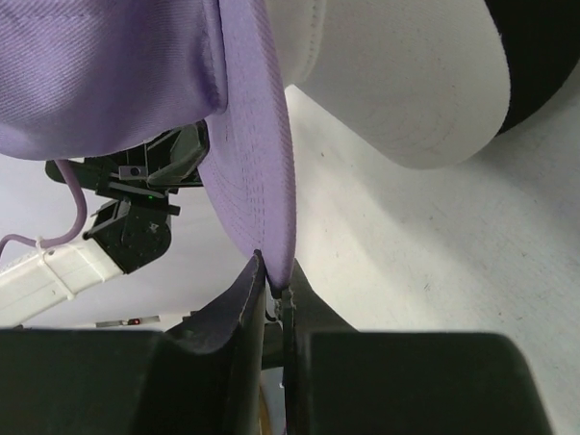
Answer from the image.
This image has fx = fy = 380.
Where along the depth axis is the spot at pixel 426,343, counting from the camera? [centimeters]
Close to 3.3 cm.
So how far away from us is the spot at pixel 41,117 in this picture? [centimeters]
Maybe 11.1 cm.
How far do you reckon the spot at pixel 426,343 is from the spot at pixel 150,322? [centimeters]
Approximately 89.8 cm.
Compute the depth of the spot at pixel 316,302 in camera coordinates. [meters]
About 0.096 m from the camera.
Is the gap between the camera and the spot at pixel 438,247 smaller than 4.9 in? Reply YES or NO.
NO
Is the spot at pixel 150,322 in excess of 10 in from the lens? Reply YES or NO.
YES
